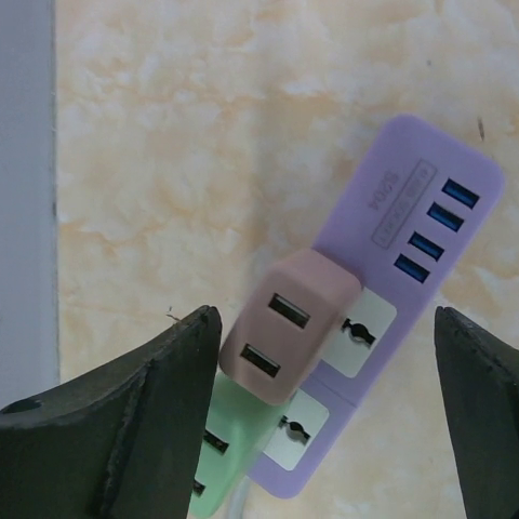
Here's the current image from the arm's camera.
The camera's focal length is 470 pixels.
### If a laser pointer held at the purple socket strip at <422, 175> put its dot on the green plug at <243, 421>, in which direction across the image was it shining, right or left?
Left.

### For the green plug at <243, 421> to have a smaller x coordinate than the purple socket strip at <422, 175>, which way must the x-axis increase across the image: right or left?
Right.

